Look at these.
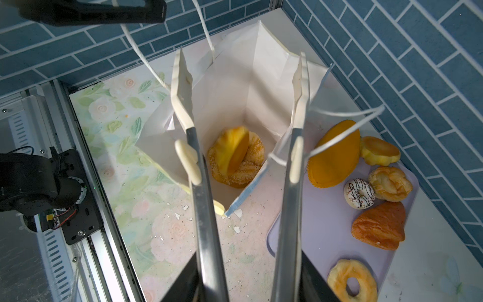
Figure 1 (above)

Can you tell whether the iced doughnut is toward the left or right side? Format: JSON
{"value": "right"}
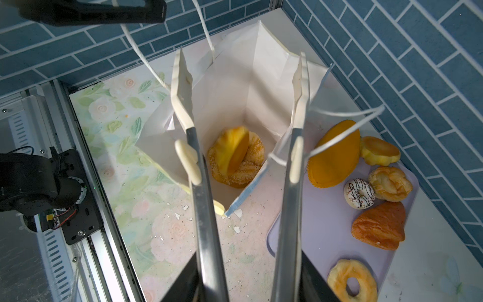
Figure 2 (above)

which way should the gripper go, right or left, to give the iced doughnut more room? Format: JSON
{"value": "left"}
